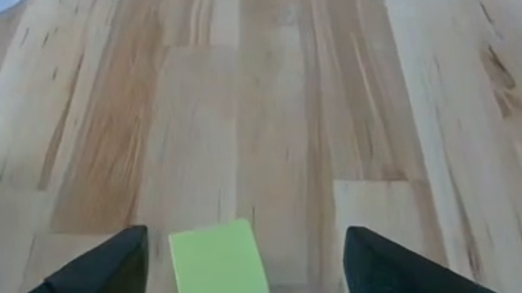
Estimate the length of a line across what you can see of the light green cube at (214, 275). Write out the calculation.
Actual span ≈ 3.0 cm
Edges: (176, 284), (262, 266)
Span in pixels = √((262 - 176)² + (284 - 266)²) = 88 px
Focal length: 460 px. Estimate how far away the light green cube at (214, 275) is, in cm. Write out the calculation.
Distance = focal length · actual span / span in pixels = 460 · 3.0 / 88 = 15.7 cm
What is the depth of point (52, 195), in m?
0.212
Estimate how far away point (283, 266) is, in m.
0.189
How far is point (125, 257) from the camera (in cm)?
8.5
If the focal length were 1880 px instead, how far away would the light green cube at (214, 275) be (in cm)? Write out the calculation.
Distance = focal length · actual span / span in pixels = 1880 · 3.0 / 88 = 64.1 cm
